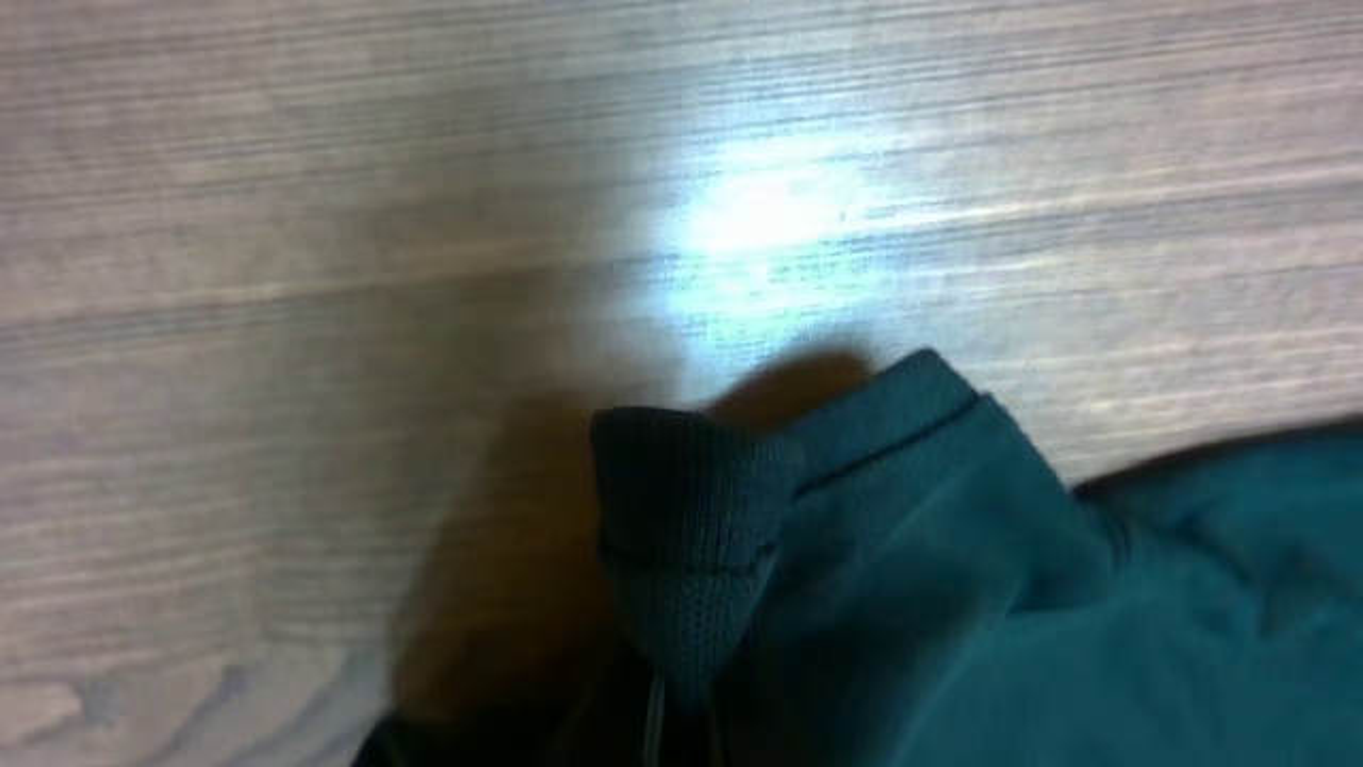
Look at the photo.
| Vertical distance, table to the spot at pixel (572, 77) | 0cm. |
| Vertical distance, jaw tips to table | 8cm. |
